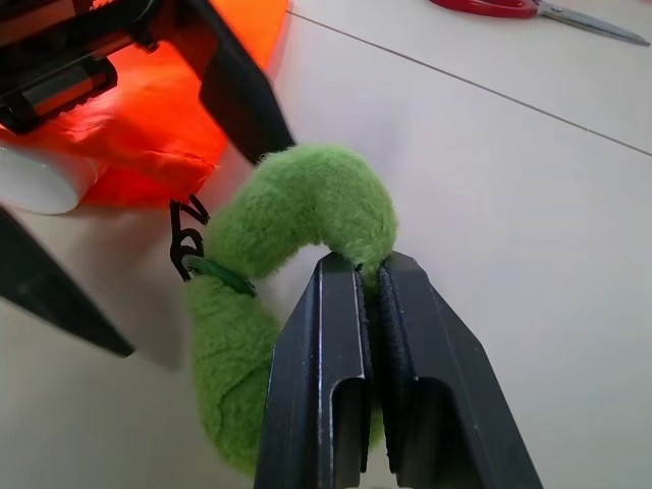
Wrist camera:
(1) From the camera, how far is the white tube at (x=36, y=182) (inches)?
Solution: Around 5.6 in
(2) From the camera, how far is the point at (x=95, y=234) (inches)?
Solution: Around 5.8 in
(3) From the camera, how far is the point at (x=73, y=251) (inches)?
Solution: Around 5.6 in
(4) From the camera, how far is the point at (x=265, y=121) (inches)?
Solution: Around 5.0 in
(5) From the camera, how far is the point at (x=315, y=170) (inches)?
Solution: Around 3.7 in
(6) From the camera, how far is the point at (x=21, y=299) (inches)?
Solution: Around 3.7 in
